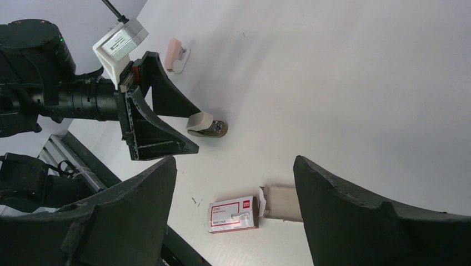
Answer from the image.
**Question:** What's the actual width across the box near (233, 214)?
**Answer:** 37 mm

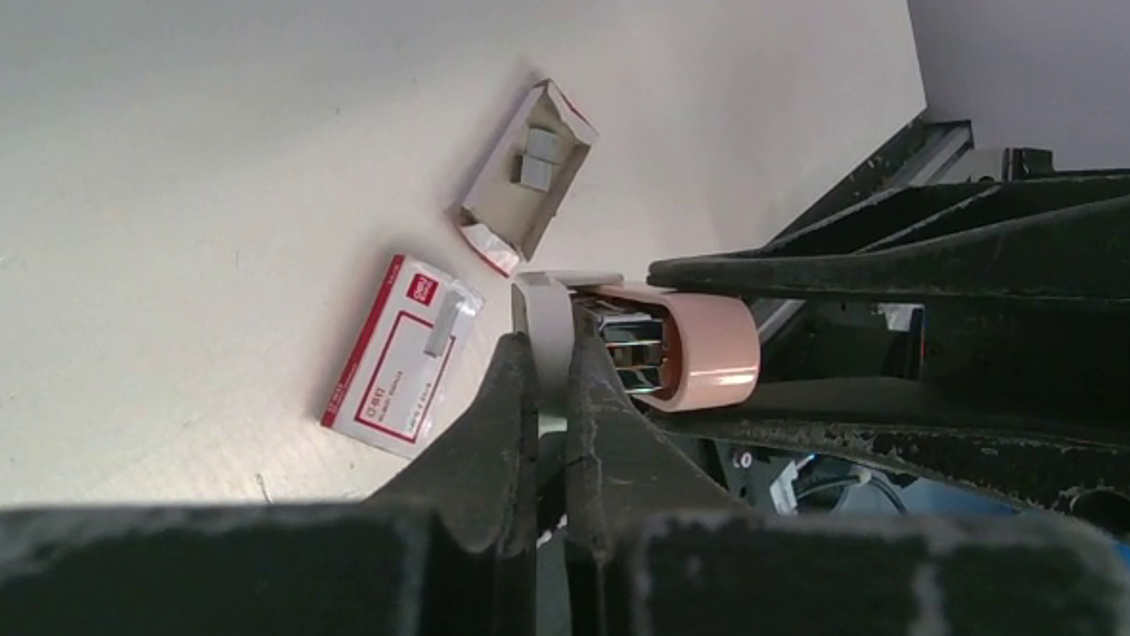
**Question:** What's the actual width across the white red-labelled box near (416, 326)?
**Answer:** 35 mm

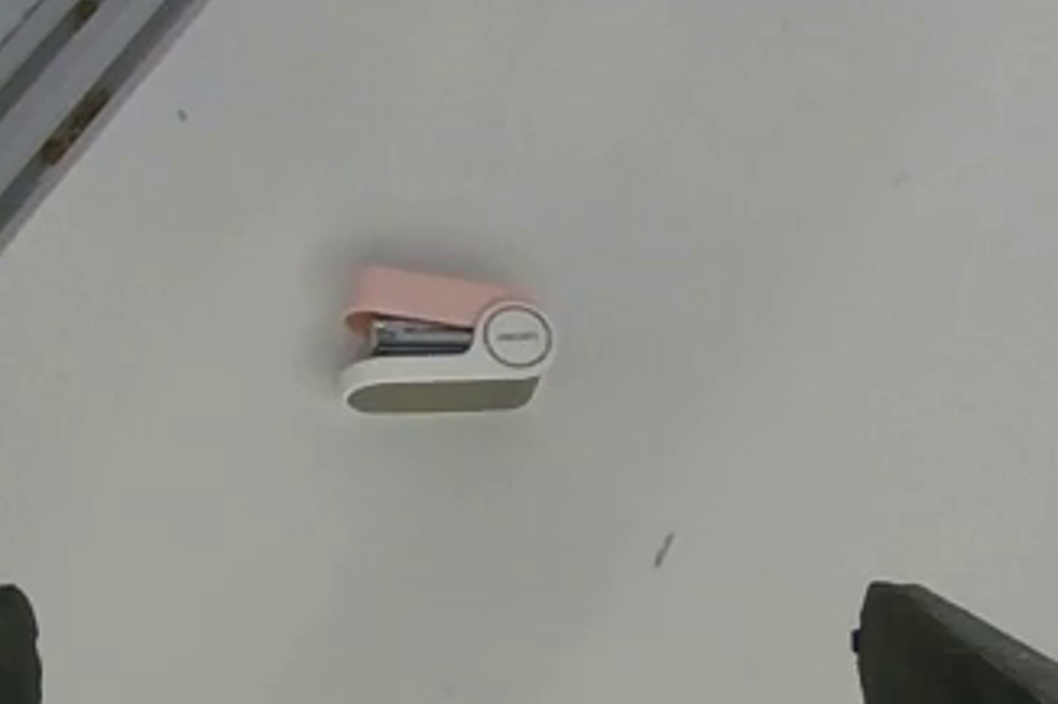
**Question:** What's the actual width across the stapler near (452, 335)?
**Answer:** 41 mm

